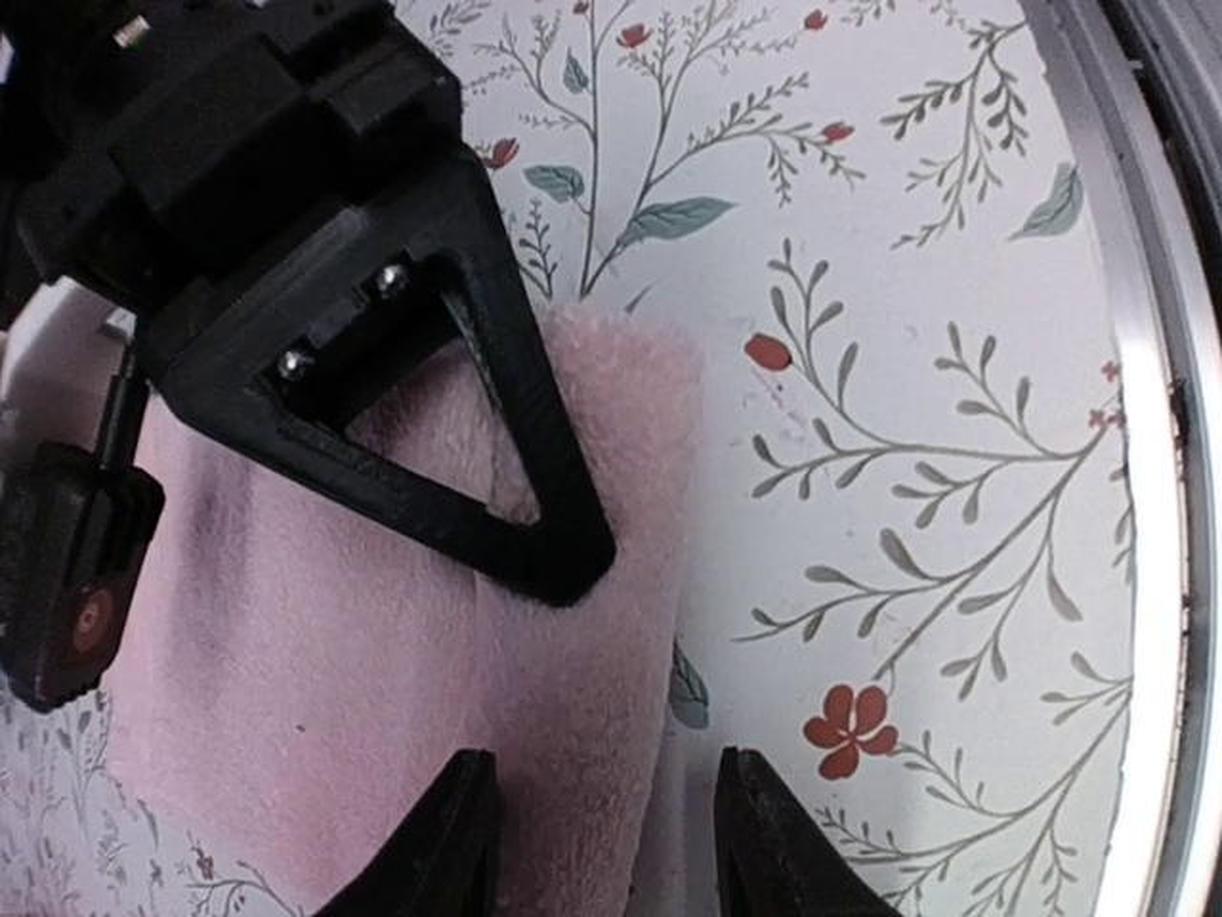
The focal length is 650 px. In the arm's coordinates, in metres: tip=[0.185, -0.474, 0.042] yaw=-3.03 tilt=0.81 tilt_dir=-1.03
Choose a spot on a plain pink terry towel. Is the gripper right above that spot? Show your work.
Plain pink terry towel: at (312, 660)
Where the gripper would land: (663, 749)
Gap right in the picture: about -0.096 m
Gap up in the picture: about 0.013 m
Picture right, in the arm's axes = (cos(yaw), sin(yaw)) = (cos(-3.03), sin(-3.03)) = (-0.994, -0.111)
Picture up, in the arm's axes = (-sin(yaw), cos(yaw)) = (0.111, -0.994)
Move = gap right * picture right + gap up * picture up = -0.096 * (-0.994, -0.111) + 0.013 * (0.111, -0.994) = (0.097, -0.002) m
New position = tip + move = (0.185, -0.474) + (0.097, -0.002) = (0.282, -0.476) m
Length of the move = sqrt(0.097^2 + (-0.002)^2) = 0.097 m
Lined up (within 0.02 m)? 0.097 >= 0.02, so no
